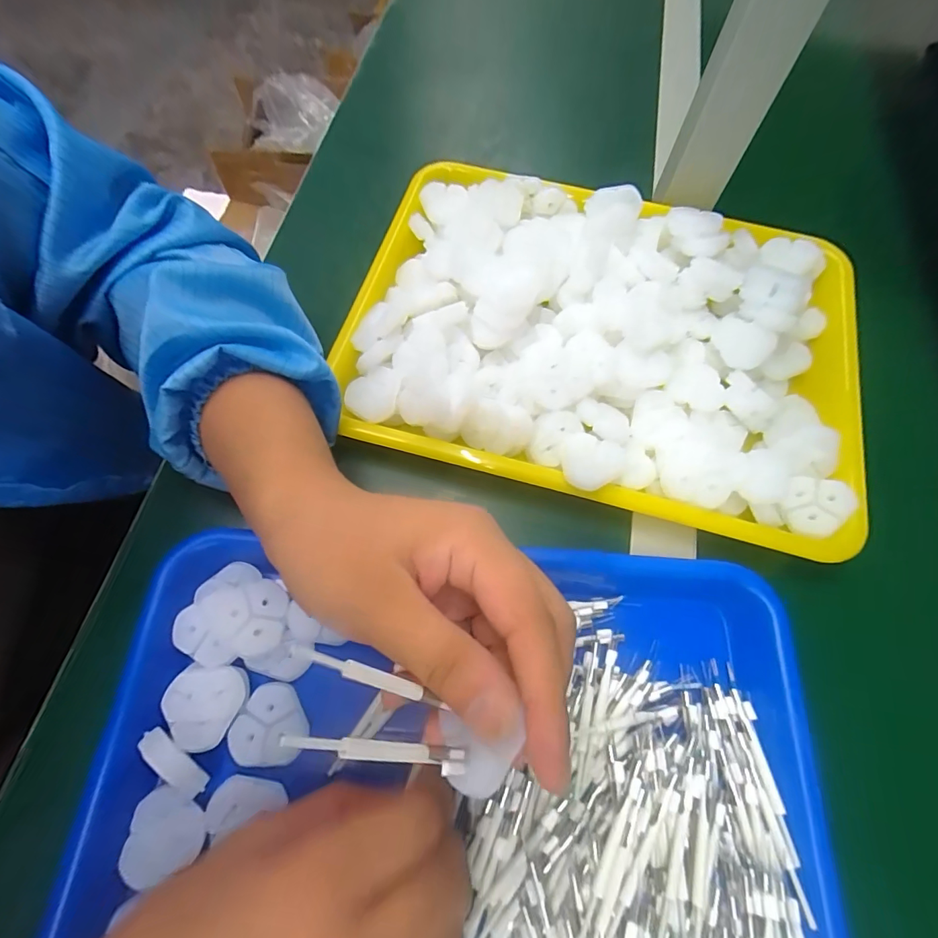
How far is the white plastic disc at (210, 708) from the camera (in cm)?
22.7
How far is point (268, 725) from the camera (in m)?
0.226
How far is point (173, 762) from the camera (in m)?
0.211
